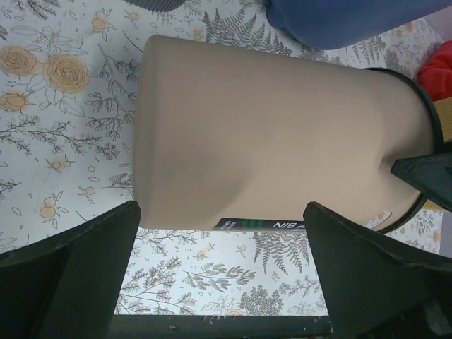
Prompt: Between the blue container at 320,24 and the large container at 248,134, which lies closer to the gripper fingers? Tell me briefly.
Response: Should be the large container.

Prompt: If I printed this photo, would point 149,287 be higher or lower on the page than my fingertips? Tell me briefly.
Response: Point 149,287 is lower in the photo.

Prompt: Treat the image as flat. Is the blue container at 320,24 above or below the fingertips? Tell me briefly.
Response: The blue container at 320,24 appears above the fingertips in the image.

